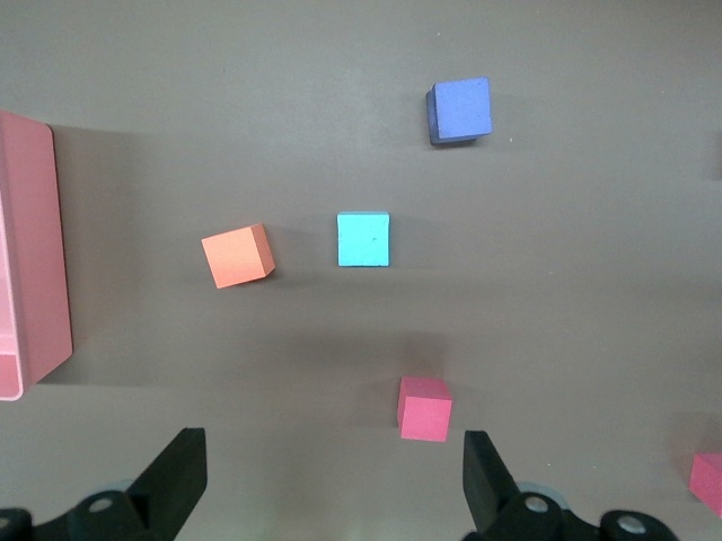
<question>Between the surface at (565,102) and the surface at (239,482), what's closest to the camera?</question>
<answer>That's the surface at (565,102).</answer>
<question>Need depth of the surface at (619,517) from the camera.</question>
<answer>Looks like 9.9 cm.</answer>
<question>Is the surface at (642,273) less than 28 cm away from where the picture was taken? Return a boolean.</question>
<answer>False</answer>
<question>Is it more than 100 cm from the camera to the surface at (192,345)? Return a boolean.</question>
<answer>False</answer>
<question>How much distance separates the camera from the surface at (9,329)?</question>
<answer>Around 57.5 cm.</answer>
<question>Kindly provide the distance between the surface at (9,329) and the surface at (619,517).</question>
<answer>I'd say 71.2 cm.</answer>
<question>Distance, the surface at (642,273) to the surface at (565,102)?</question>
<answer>Roughly 24.7 cm in a straight line.</answer>
